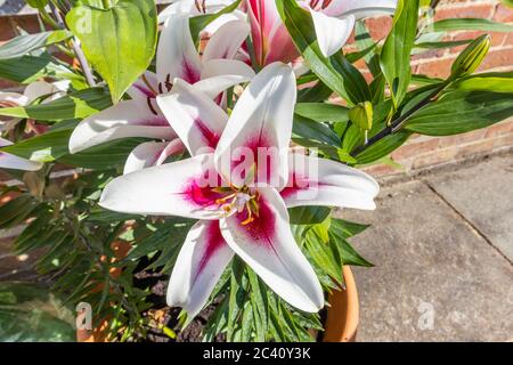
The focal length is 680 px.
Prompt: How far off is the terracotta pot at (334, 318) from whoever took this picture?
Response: Approximately 81.4 centimeters.

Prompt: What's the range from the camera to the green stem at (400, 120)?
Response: Roughly 50.5 centimeters.

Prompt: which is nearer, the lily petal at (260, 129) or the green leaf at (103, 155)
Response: The lily petal, it seems.

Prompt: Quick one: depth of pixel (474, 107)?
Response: Looks like 47.6 centimeters.

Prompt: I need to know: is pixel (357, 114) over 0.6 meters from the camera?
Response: No.

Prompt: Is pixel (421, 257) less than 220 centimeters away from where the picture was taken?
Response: Yes.

